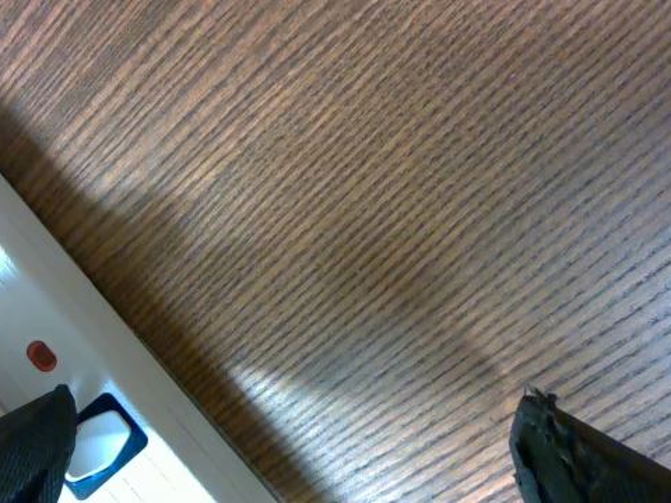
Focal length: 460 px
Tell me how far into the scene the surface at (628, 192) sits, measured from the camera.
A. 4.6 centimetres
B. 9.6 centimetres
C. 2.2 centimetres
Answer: B. 9.6 centimetres
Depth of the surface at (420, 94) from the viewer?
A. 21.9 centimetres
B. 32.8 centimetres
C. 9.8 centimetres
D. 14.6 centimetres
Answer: C. 9.8 centimetres
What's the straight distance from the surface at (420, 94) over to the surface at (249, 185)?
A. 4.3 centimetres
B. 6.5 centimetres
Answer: A. 4.3 centimetres
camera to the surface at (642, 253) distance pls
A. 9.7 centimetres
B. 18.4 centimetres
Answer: A. 9.7 centimetres
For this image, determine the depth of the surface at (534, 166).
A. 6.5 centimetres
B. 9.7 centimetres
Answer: B. 9.7 centimetres
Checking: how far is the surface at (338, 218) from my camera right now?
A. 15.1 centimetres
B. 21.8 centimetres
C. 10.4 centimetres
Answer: C. 10.4 centimetres
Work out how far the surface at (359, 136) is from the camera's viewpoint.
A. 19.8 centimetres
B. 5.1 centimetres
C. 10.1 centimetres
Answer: C. 10.1 centimetres
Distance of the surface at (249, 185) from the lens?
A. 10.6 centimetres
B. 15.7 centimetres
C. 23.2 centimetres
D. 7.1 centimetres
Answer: A. 10.6 centimetres
